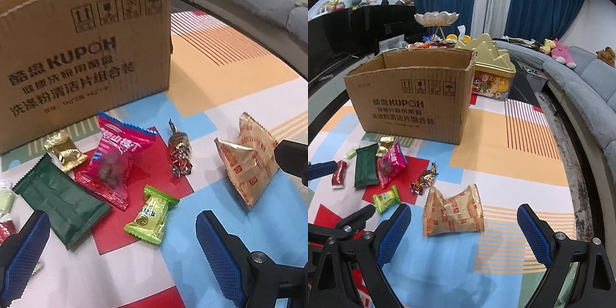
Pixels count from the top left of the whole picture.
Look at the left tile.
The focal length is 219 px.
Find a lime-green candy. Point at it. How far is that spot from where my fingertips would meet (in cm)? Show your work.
Where the fingertips would meet: at (122, 211), depth ~ 13.1 cm
Lime-green candy: at (151, 215), depth ~ 16.8 cm
Ahead = object depth - fingertip depth = 16.8 - 13.1 = 3.7 cm
Right of the fingertips ~ 2.3 cm
Down from the fingertips ~ 1.3 cm
Total distance = sqrt(ahead**2 + right**2 + down**2) = sqrt(3.7**2 + 2.3**2 + 1.3**2) = 4.5 cm
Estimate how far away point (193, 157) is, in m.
0.21
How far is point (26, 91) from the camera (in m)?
0.19
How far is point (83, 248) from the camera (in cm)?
17.3
